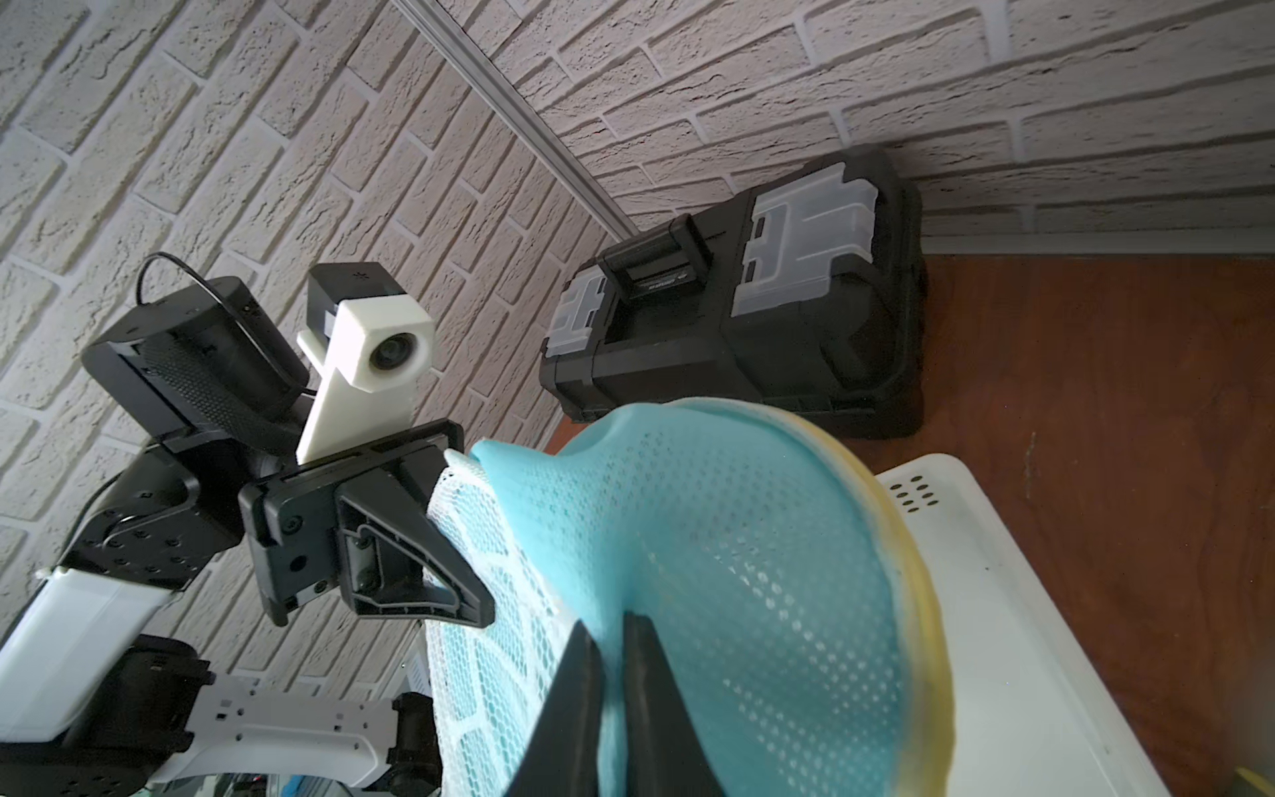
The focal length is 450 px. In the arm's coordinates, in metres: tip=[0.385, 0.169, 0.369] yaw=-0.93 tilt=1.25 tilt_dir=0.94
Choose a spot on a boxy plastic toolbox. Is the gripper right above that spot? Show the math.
Boxy plastic toolbox: at (759, 300)
Going straight down, the gripper lands at: (618, 646)
Offset right in the image ≈ -0.004 m
Offset up in the image ≈ 0.265 m
Image right, in the arm's axes = (cos(yaw), sin(yaw)) = (cos(-0.93), sin(-0.93)) = (0.598, -0.802)
Image up, in the arm's axes = (-sin(yaw), cos(yaw)) = (0.802, 0.598)
Move = offset right · image right + offset up · image up = -0.004 · (0.598, -0.802) + 0.265 · (0.802, 0.598) = (0.210, 0.162) m
Goal = tip + move = (0.385, 0.169) + (0.210, 0.162) = (0.595, 0.331) m
Length of the move = √(0.210² + 0.162²) = 0.265 m
Lined up (within 0.02 m)? 0.265 ≥ 0.02, so no
